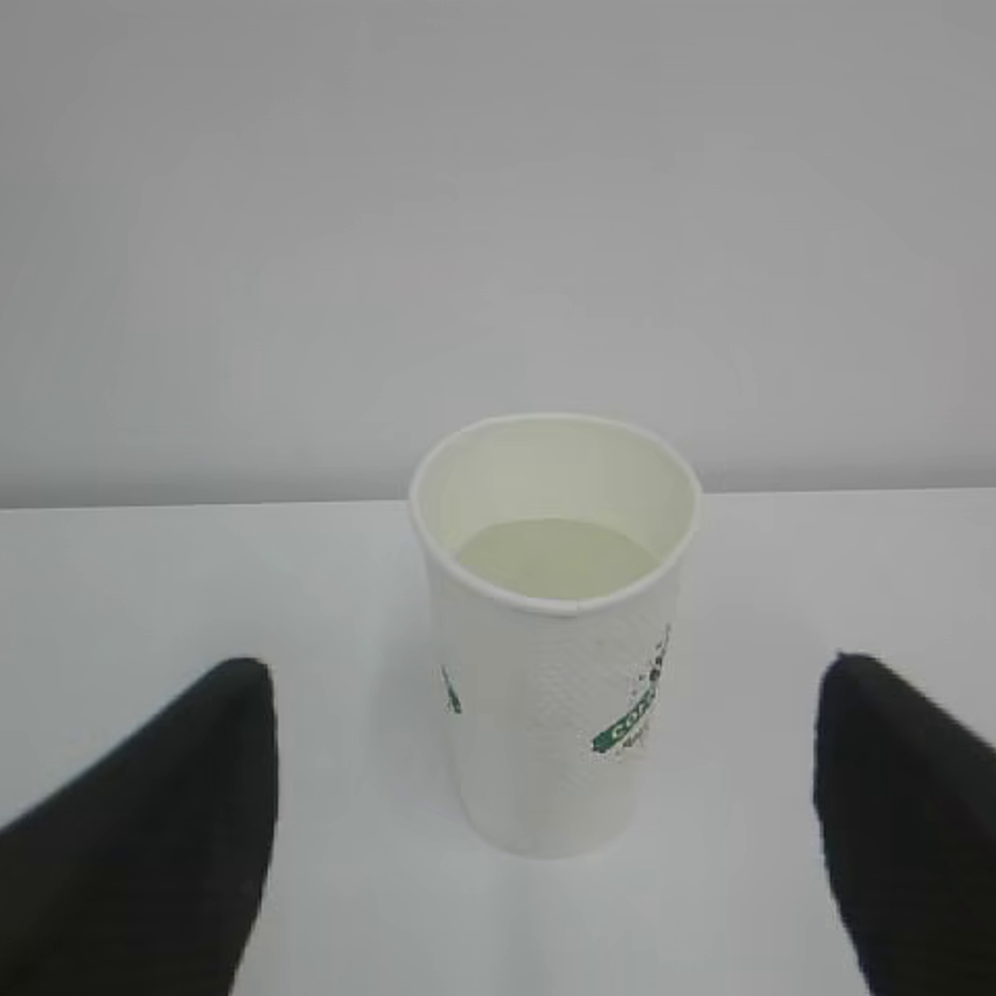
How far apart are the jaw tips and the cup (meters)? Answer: 0.118m
